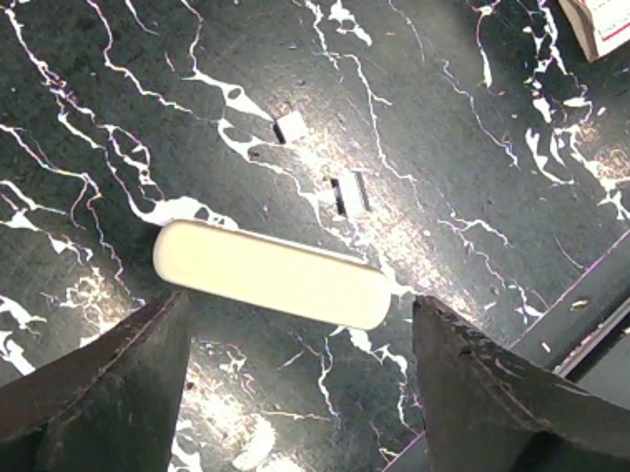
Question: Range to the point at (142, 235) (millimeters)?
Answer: 309 millimeters

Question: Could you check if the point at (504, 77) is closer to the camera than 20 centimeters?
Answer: No

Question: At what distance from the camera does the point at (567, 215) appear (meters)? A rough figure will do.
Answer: 0.36 meters

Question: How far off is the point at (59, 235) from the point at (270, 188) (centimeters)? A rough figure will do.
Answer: 10 centimeters

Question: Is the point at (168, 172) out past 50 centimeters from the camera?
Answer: No

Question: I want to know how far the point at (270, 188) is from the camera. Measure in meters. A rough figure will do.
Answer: 0.32 meters

